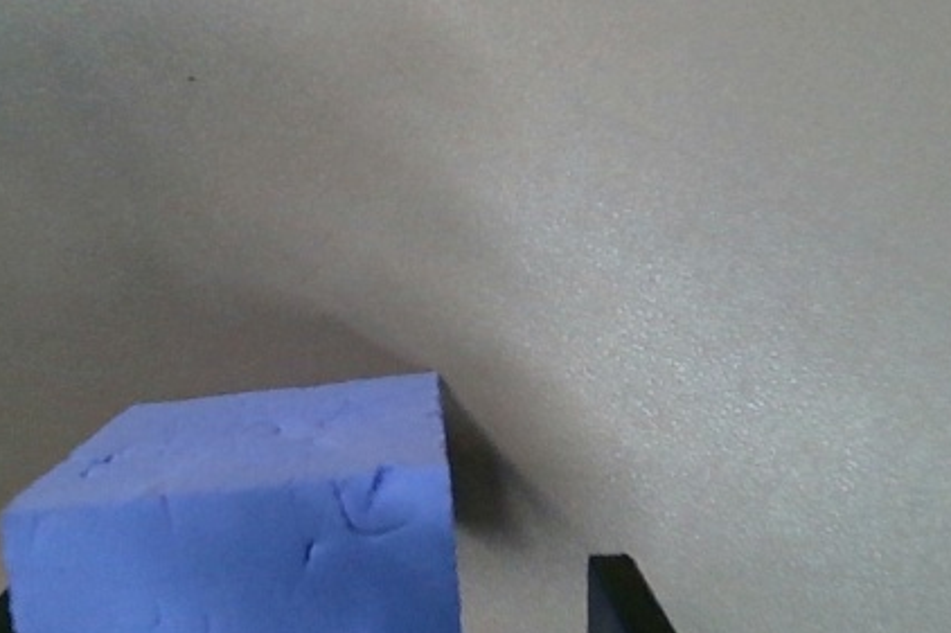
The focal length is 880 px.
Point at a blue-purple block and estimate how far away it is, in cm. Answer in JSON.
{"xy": [233, 568], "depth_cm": 11.1}
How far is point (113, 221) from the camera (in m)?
0.171
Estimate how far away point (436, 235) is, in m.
0.171
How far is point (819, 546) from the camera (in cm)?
17.5
